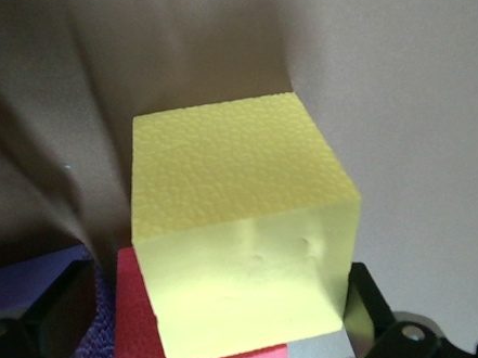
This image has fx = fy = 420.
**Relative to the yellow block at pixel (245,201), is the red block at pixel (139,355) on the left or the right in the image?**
left

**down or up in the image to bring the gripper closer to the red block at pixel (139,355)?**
down

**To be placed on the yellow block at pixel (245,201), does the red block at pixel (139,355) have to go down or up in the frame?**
up

